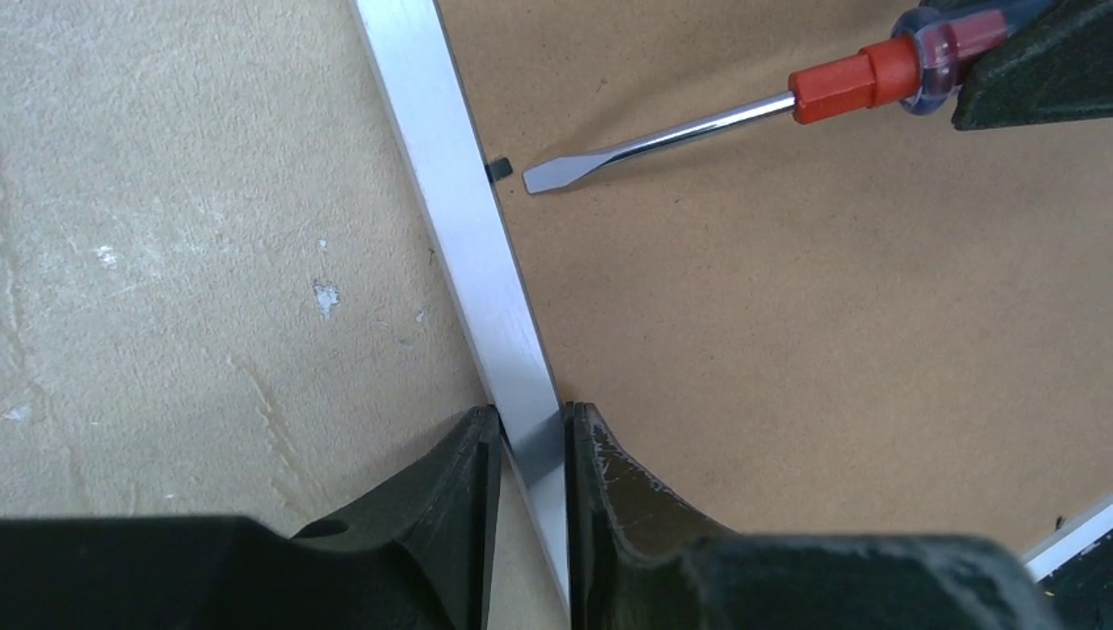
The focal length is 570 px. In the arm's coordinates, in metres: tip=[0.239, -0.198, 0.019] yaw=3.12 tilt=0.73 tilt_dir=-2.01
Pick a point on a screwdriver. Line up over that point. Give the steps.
Screwdriver: pixel (910, 68)
Where the gripper would land: (535, 415)
Error right in the image ≈ 0.060 m
Error up in the image ≈ 0.080 m
Image right, in the arm's axes = (cos(yaw), sin(yaw)) = (cos(3.12), sin(3.12)) = (-1.000, 0.022)
Image up, in the arm's axes = (-sin(yaw), cos(yaw)) = (-0.022, -1.000)
Move = error right × image right + error up × image up = 0.060 × (-1.000, 0.022) + 0.080 × (-0.022, -1.000) = (-0.062, -0.079) m
Goal = tip + move = (0.239, -0.198) + (-0.062, -0.079) = (0.177, -0.277) m
Distance to move = √((-0.062)² + (-0.079)²) = 0.100 m
Lined up before moving (within 0.02 m)? 0.100 ≥ 0.02, so no
